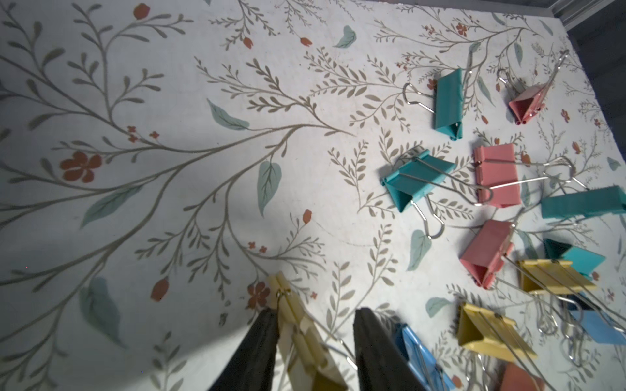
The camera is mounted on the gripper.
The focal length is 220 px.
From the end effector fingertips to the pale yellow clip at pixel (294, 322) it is 1.0cm.
